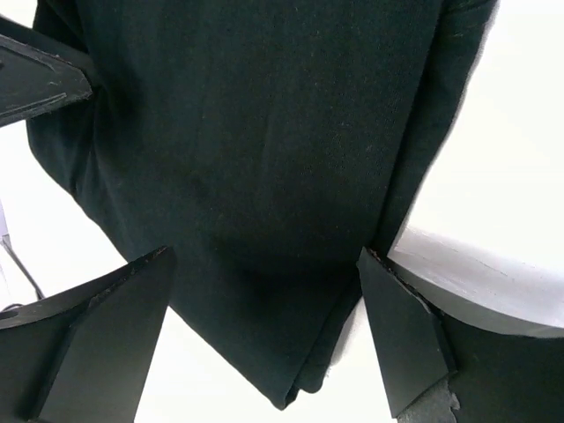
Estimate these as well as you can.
1. From this vantage point, how far off is the spot at 103,219? I need it in cm. Reply in plain English.
I'd say 24.8cm.
2. Which is farther out, the spot at 455,184 or the spot at 228,389? Reply in plain English.
The spot at 228,389 is more distant.
3. The spot at 296,44 vs the spot at 67,49: is the first one farther from the camera?
No
